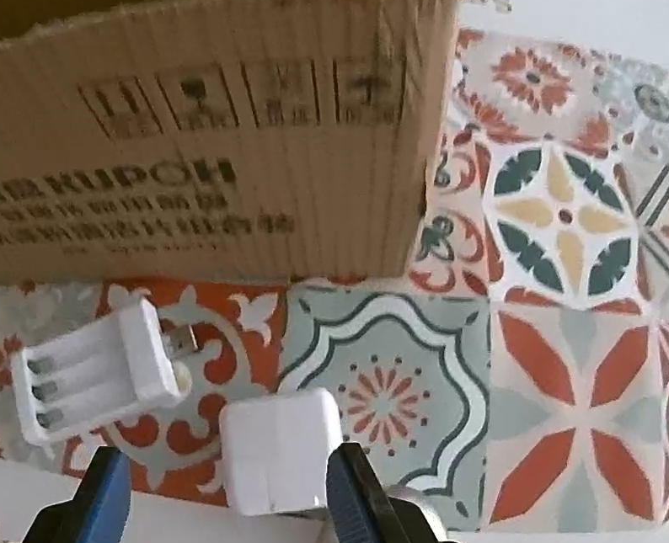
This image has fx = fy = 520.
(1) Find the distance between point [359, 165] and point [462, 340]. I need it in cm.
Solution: 10.4 cm
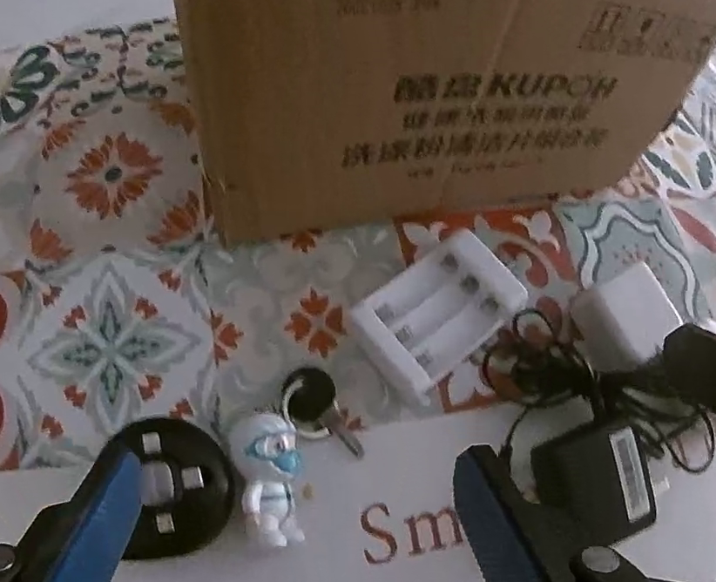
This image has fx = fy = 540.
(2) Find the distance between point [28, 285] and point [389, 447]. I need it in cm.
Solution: 18.5 cm
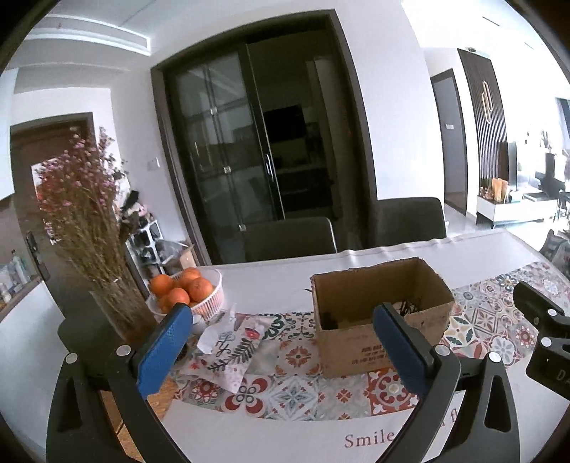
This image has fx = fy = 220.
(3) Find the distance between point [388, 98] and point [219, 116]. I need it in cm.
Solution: 126.7 cm
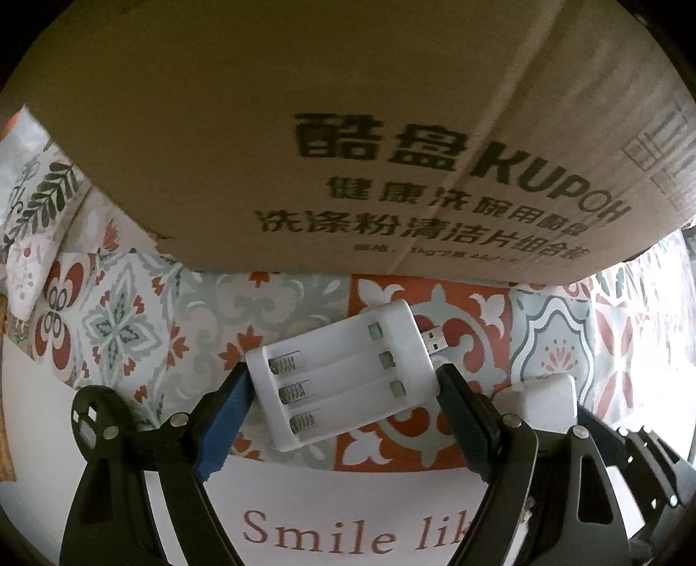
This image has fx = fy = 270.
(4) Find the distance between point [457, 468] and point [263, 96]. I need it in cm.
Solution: 16.0 cm
